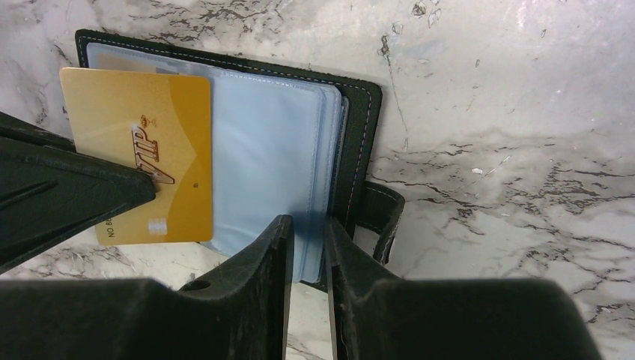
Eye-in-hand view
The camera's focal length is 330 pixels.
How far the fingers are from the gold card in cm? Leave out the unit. 8.8
